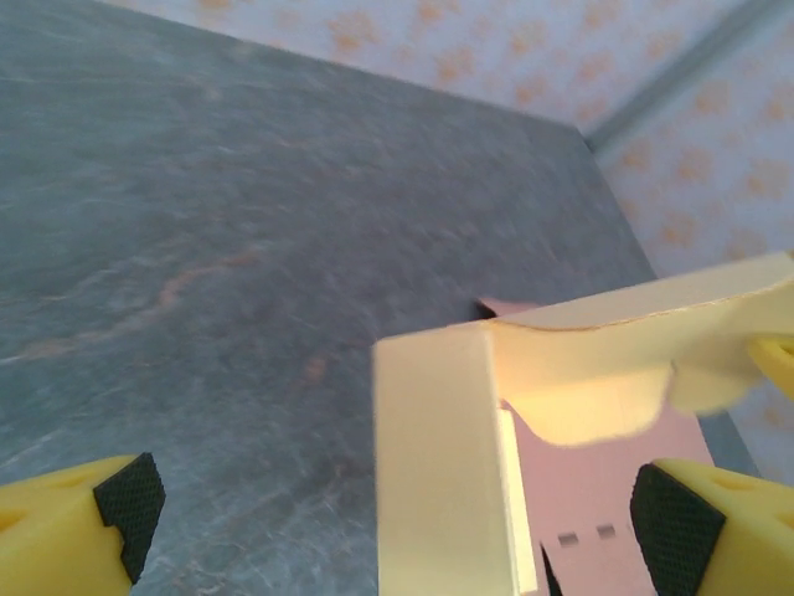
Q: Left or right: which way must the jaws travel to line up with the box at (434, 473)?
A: Right
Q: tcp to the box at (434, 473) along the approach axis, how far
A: 1.8 inches
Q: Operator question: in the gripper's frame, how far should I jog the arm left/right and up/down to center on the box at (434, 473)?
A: Right 0.5 inches, then down 1.7 inches
